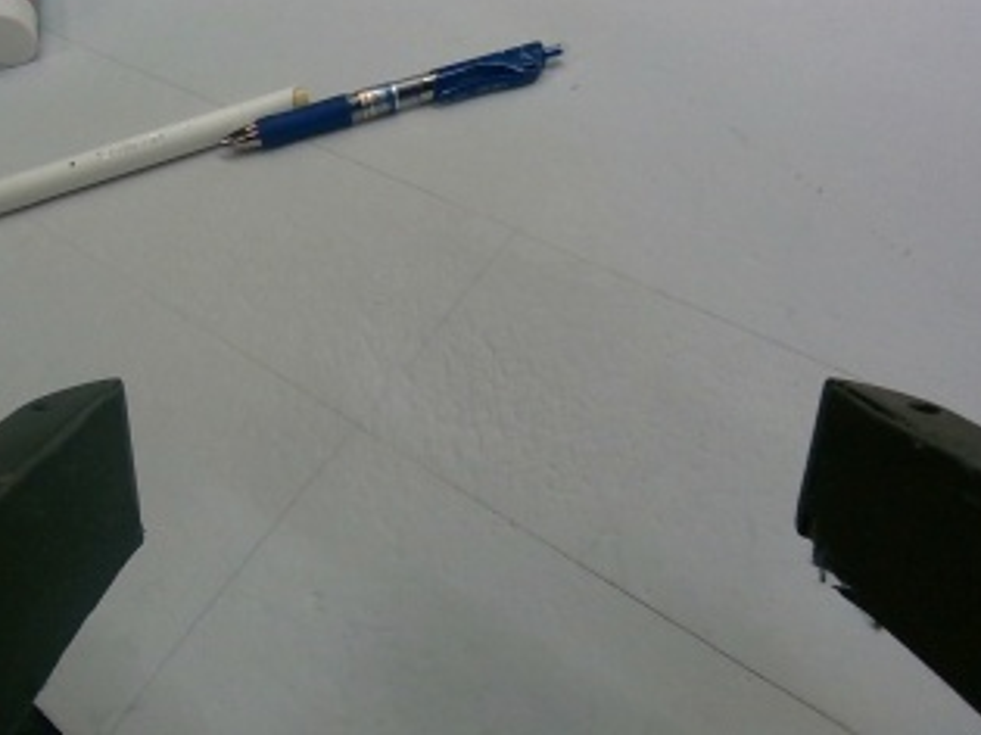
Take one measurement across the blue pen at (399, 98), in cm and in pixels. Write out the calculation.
Real span ≈ 14.4 cm
Edges: (227, 146), (557, 55)
Span in the image = √((557 − 227)² + (146 − 55)²) = 342 px
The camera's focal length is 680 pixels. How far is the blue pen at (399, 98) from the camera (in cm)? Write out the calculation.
Distance = focal length × real span / span in the image = 680 × 14.4 / 342 = 28.6 cm
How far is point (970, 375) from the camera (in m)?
0.192
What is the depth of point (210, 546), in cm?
18.9
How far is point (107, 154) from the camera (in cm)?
27.6
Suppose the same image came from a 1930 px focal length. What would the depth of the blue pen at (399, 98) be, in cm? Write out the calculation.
Distance = focal length × real span / span in the image = 1930 × 14.4 / 342 = 81.3 cm
